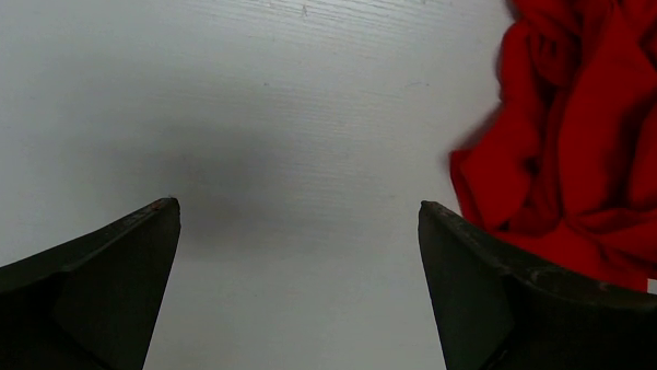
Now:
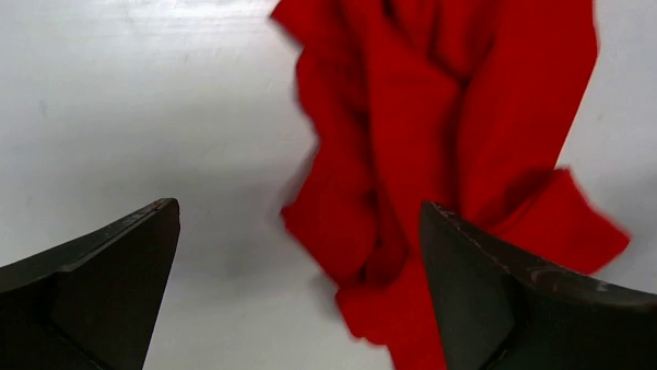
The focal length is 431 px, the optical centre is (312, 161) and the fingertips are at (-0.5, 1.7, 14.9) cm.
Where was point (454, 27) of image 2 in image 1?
out of view
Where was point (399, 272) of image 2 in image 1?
[550, 230]
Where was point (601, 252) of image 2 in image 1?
out of view
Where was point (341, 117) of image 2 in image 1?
[529, 88]
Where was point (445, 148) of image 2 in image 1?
[622, 136]
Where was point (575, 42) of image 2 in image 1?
out of view
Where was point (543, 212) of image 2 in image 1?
out of view
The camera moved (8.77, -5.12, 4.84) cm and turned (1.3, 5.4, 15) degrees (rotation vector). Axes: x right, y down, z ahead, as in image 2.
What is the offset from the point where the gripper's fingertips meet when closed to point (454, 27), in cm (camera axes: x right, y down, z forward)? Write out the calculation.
In image 1: out of view, so can't triangulate
Depth ≈ 21.6 cm
Right of the camera = (x − centre x) × depth ÷ focal length = (454 − 312) × 21.6 ÷ 431 = 7.1 cm
Down from the camera = (y − centre y) × depth ÷ focal length = (27 − 161) × 21.6 ÷ 431 = -6.7 cm
From the fingertips = (right, down, depth) − fingertips = (7.1, -6.7, 21.6) − (-0.5, 1.7, 14.9) = (7.6, -8.4, 6.7) cm
Would closing now pinch that exact spot? no
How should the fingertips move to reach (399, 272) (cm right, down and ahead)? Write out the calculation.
In image 1: (550, 230)
Lens distortion: small
Without the rotation = (550, 230) rotated by (-1.3, -5.4, -15) degrees = (511, 180)
Disparity in x = 511 − 399 = 112 px
Pixels from centre = 511 − 312 = 199 px
Depth = (focal length × move right − pixels from centre × move ahead) ÷ disparity = (431 × 8.77 − 199 × 4.84) ÷ 112 = (3779.87 − 963.16) ÷ 112 = 2816.71 ÷ 112 = 25.1 cm
Right of the camera = (x − centre x) × depth ÷ focal length = (399 − 312) × 25.1 ÷ 431 = 5.1 cm
Down from the camera = (y − centre y) × depth ÷ focal length = (272 − 161) × 25.1 ÷ 431 = 6.5 cm
From the fingertips = (right, down, depth) − fingertips = (5.1, 6.5, 25.1) − (-0.5, 1.7, 14.9) = (5.6, 4.8, 10.2) cm
Would closing now pinch that exact spot? no
